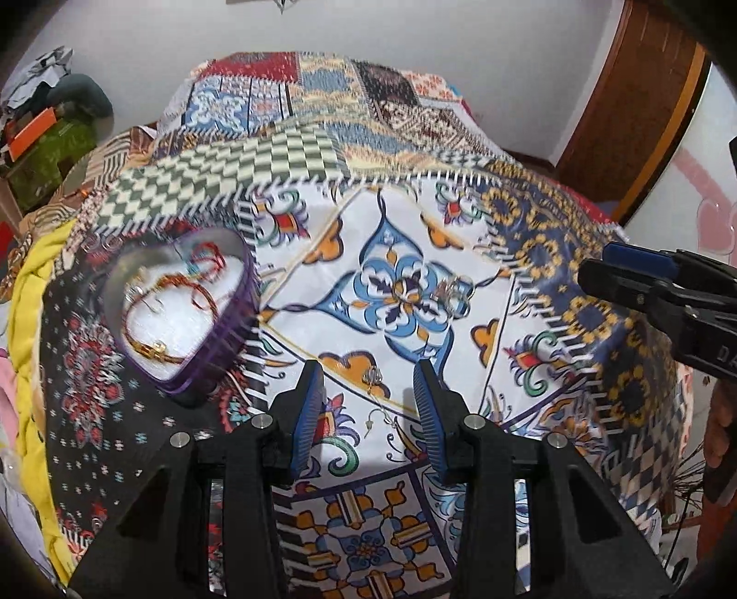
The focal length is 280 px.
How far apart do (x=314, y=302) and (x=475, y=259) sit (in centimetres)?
13.1

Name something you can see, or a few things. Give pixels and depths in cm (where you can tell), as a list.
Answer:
- patchwork bedspread (530, 240): 21.2 cm
- yellow blanket (34, 295)
- red-and-gold bangle (162, 318)
- thin hooked earring (375, 421): 13.4 cm
- heart-shaped purple box (221, 331): 12.1 cm

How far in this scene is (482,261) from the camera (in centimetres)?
21.5

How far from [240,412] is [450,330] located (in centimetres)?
13.3

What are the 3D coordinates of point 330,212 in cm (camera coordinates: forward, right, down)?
(19.1, -2.7, -5.9)

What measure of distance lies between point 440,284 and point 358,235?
2.66 inches

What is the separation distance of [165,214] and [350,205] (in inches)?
6.13

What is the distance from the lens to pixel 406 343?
164 mm

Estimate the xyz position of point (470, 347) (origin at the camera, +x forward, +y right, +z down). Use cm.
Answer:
(17.0, 6.4, 3.2)

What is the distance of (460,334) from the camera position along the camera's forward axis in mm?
175

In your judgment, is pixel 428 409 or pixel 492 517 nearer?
pixel 492 517

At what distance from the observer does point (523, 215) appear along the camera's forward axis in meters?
0.233

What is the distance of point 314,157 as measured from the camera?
0.730 feet

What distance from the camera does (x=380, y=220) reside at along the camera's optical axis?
198 mm

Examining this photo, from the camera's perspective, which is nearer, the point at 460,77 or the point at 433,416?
the point at 433,416

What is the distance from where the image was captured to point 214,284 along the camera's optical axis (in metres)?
0.138

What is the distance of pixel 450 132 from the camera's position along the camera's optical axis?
1.719 feet

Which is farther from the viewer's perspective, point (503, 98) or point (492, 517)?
point (503, 98)
